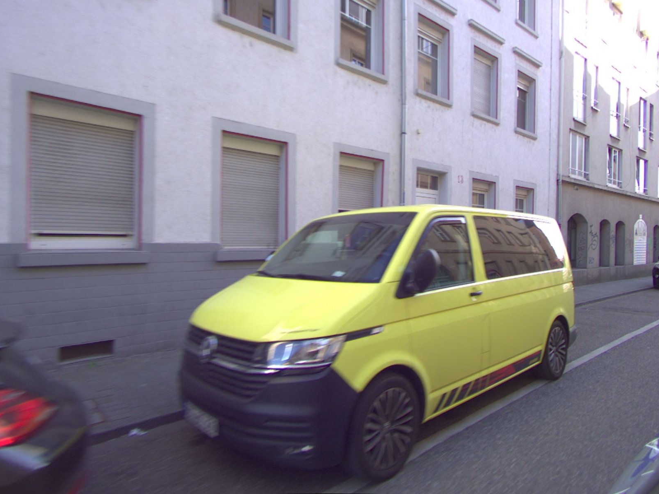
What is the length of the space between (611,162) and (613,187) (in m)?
1.29

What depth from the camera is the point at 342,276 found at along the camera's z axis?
2.99 m

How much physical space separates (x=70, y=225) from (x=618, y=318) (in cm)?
980

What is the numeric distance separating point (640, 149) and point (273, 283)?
20674mm

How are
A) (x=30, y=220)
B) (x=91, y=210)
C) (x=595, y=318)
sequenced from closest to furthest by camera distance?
(x=30, y=220) → (x=91, y=210) → (x=595, y=318)

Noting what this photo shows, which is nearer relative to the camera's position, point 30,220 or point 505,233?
point 505,233

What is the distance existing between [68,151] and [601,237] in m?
17.9

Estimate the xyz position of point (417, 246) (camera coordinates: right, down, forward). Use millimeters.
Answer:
(672, -4, 3098)

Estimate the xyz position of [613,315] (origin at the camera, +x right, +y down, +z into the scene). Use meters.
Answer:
(6.01, 1.40, 8.64)

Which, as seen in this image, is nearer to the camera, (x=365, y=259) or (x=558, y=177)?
(x=365, y=259)

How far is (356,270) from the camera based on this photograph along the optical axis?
2967 mm

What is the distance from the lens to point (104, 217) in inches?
195

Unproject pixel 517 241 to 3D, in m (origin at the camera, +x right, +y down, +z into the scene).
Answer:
(1.98, -0.05, 4.30)

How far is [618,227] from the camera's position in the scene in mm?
16351

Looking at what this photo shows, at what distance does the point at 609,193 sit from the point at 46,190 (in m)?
17.8

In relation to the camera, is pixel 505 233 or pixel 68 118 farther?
pixel 68 118

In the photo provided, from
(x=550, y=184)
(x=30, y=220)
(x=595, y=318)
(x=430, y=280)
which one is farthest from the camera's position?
(x=550, y=184)

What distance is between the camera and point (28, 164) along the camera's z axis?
439 centimetres

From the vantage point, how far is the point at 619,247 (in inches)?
683

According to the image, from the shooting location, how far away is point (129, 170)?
510cm

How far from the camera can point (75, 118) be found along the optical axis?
4.72 m

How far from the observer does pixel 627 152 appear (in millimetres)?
16760

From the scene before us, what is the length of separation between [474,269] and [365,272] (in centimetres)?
122
